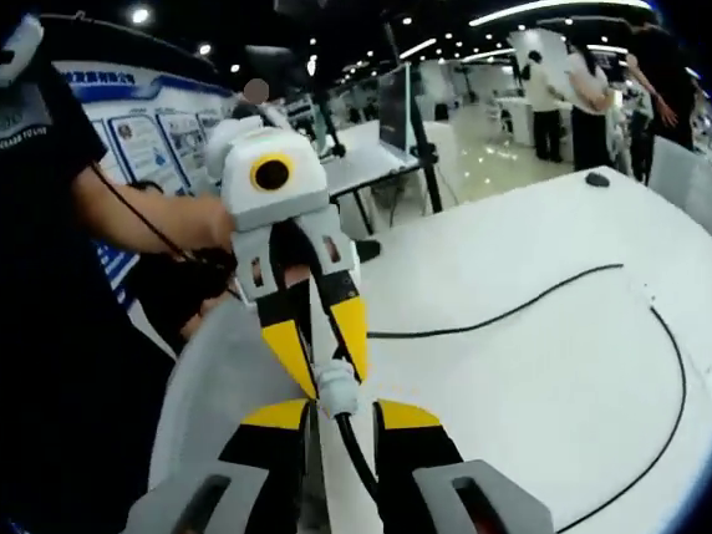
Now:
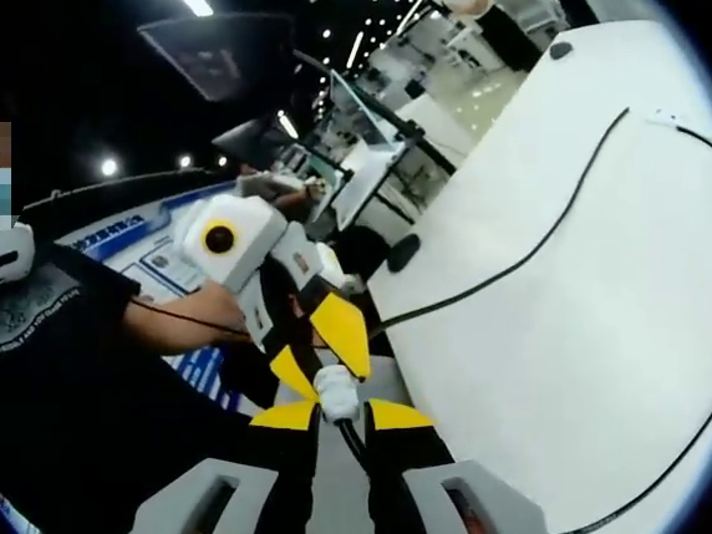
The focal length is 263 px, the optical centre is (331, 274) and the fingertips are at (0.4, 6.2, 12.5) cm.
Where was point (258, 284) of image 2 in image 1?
[267, 237]
